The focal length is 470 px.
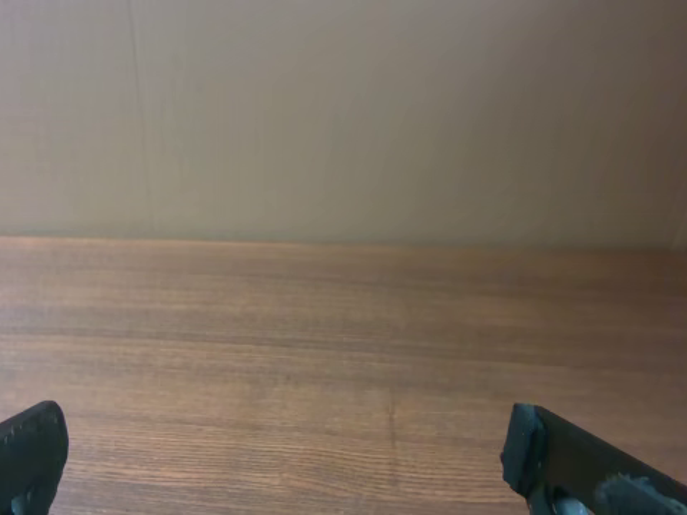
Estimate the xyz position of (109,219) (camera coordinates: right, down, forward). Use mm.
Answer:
(-328, -53, 619)

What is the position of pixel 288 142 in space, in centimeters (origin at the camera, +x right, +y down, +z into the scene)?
(-7.1, -14.7, 59.0)

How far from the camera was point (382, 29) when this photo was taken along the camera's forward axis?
1.781 feet

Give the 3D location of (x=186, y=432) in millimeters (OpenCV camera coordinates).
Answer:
(-113, 126, 322)

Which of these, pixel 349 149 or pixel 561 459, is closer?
pixel 561 459

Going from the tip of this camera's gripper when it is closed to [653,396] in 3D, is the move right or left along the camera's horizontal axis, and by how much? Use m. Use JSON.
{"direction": "right", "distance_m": 0.255}

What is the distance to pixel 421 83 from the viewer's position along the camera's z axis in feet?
1.871

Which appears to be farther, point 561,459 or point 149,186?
point 149,186

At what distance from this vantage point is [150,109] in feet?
1.845

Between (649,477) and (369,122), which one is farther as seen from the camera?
(369,122)

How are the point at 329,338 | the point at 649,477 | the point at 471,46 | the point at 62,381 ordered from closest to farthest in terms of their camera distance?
the point at 649,477, the point at 62,381, the point at 329,338, the point at 471,46

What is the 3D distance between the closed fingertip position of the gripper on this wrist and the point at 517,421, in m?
0.045

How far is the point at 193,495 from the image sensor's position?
27.9cm

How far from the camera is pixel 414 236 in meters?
0.653

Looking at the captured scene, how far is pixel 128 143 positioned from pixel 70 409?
0.369 meters

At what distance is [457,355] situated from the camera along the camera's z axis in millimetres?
427

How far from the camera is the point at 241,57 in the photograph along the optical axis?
21.43 inches

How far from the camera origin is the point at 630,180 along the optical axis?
2.073 ft

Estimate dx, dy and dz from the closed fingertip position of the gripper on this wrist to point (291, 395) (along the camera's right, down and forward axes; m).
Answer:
(-0.031, 0.075, 0.271)

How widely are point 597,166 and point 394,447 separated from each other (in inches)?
18.88

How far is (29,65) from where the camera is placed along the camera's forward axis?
53.0 centimetres

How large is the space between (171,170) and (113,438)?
1.250 feet

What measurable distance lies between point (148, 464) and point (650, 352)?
437mm

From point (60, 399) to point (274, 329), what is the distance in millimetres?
191

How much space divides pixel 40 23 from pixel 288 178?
349 millimetres

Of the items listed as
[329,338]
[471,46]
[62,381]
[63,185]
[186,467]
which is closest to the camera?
[186,467]

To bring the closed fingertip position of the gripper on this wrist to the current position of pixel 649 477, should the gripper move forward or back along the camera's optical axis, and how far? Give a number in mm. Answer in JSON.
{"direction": "back", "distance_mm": 25}
